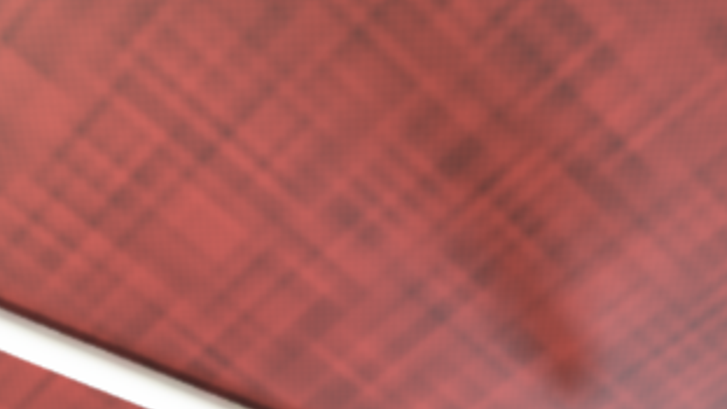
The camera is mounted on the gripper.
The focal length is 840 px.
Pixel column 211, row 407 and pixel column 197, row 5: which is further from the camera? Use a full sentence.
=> Looking at pixel column 211, row 407 and pixel column 197, row 5, the one further back is pixel column 211, row 407.
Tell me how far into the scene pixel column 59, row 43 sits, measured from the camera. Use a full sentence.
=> From the lens, pixel column 59, row 43 is about 11.6 cm away.
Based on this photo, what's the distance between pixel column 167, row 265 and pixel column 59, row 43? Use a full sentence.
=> Between pixel column 167, row 265 and pixel column 59, row 43, the distance is 3.9 cm.
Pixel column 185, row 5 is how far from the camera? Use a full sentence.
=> The picture puts pixel column 185, row 5 at a depth of 11.6 cm.
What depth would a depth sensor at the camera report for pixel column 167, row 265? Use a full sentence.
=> The depth of pixel column 167, row 265 is 13.2 cm.
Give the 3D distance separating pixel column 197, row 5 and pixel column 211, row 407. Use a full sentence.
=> Pixel column 197, row 5 and pixel column 211, row 407 sit about 6.6 cm from each other.
